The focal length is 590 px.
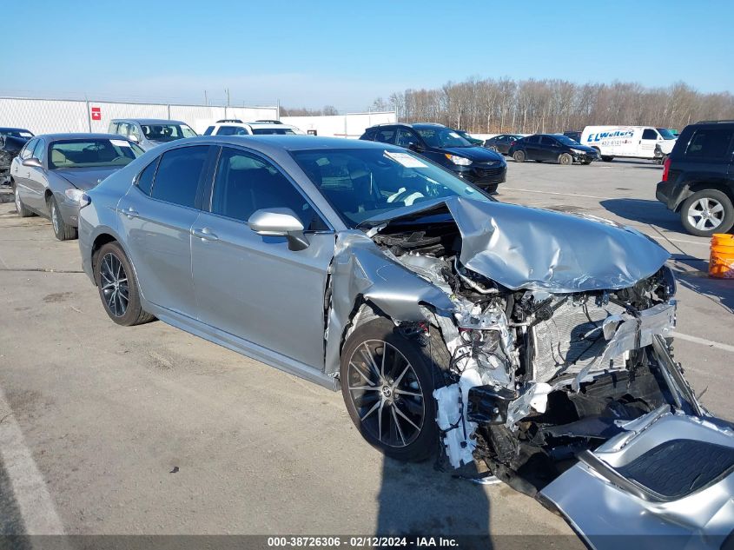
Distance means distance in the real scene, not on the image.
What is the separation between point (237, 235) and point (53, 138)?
26.2 feet

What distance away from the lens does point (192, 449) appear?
352 centimetres

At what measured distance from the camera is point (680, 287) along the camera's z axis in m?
6.96

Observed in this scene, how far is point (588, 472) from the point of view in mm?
2605

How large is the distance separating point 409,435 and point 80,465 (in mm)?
1893

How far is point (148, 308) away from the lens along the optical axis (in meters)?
4.98

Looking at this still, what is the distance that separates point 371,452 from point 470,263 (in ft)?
4.22

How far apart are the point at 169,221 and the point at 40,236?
6.91m

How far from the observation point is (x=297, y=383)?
441cm

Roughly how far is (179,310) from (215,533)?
2.18 meters

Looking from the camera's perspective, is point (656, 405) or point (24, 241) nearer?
point (656, 405)

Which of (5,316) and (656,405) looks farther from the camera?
(5,316)

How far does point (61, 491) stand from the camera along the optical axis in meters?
3.12

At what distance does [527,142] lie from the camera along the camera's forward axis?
3017cm

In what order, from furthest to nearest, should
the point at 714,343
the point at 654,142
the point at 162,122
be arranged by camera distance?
1. the point at 654,142
2. the point at 162,122
3. the point at 714,343

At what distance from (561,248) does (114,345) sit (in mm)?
3882

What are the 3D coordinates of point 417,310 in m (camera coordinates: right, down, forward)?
(0.27, 0.19, 3.10)

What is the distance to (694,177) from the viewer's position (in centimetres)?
1009

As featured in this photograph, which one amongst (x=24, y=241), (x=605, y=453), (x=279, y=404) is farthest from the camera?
(x=24, y=241)

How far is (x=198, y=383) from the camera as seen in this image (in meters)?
4.38

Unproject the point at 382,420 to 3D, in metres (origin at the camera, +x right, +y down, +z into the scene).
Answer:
(0.09, 0.85, 3.40)

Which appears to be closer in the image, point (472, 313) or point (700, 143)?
point (472, 313)

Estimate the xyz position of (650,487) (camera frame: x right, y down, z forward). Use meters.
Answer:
(1.20, 0.90, 2.48)
